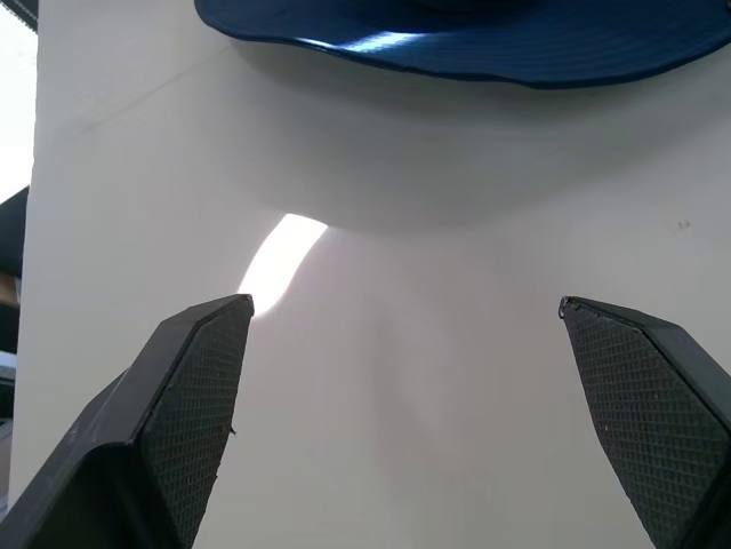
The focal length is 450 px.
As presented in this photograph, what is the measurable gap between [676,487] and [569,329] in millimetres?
40

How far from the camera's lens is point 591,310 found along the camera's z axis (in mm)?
90

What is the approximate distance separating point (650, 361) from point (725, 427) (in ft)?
0.051

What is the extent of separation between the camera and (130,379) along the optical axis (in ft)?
0.212

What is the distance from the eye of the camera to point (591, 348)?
0.298 feet

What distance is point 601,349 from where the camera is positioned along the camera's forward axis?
0.087 metres

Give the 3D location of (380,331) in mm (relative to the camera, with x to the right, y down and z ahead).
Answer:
(6, 21, 168)

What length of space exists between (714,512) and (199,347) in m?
0.078

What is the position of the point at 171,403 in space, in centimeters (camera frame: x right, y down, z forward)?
(-2.8, 1.8, 6.4)

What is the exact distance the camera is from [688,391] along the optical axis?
0.064 m

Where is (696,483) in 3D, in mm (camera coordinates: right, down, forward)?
(46, 29, 62)

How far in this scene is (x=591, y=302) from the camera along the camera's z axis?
0.307 ft

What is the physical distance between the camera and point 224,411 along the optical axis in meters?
0.082

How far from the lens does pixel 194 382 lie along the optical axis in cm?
7.0

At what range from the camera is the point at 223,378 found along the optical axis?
8.2cm
